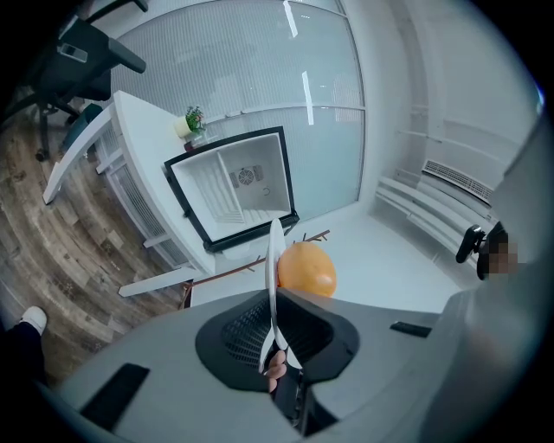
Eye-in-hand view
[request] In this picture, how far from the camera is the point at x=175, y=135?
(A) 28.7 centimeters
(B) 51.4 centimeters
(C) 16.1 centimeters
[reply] B
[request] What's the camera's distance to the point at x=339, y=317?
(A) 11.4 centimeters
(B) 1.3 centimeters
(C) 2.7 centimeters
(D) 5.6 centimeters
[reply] D
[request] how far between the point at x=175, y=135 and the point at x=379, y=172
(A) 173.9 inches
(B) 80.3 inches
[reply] B
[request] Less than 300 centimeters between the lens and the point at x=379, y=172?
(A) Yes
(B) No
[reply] A
